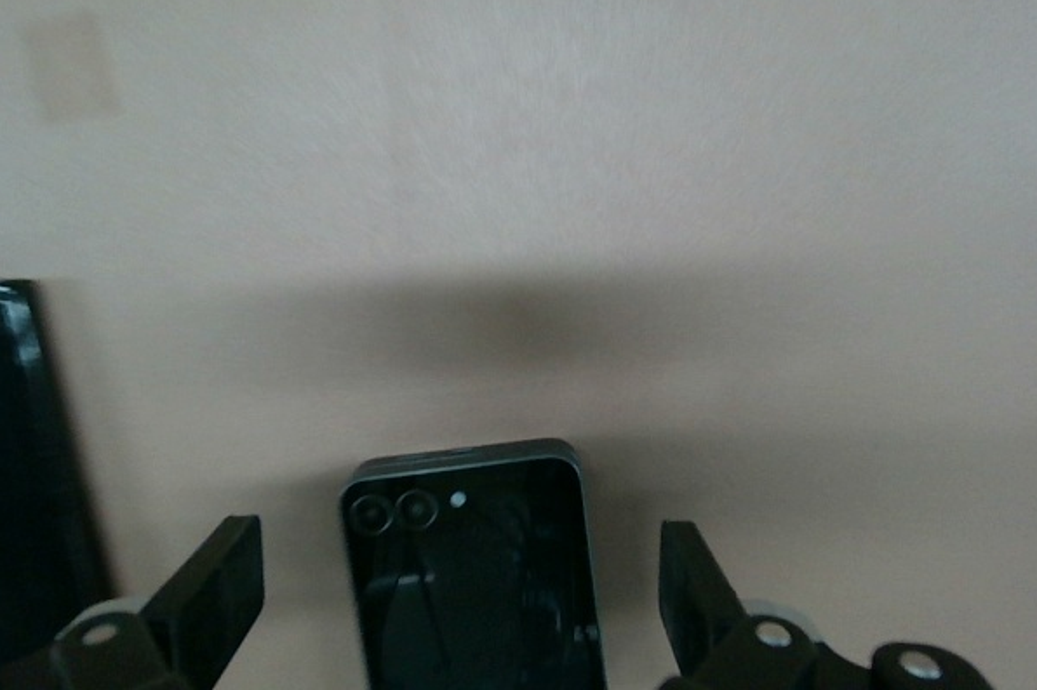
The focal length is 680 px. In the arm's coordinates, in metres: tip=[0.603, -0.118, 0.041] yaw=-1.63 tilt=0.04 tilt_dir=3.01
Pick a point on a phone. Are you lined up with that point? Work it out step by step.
Phone: pixel (467, 541)
Spot straight below the gripper: (468, 489)
Gap right in the picture ≈ -0.001 m
Gap up in the picture ≈ -0.015 m
Picture right, in the arm's axes = (cos(yaw), sin(yaw)) = (cos(-1.63), sin(-1.63)) = (-0.059, -0.998)
Picture up, in the arm's axes = (-sin(yaw), cos(yaw)) = (0.998, -0.059)
Move = gap right × picture right + gap up × picture up = -0.001 × (-0.059, -0.998) + (-0.015) × (0.998, -0.059) = (-0.015, 0.002) m
Target = tip + move = (0.603, -0.118) + (-0.015, 0.002) = (0.588, -0.116) m
Distance to move = √((-0.015)² + 0.002²) = 0.015 m
Lined up (within 0.02 m)? 0.015 < 0.02, so yes
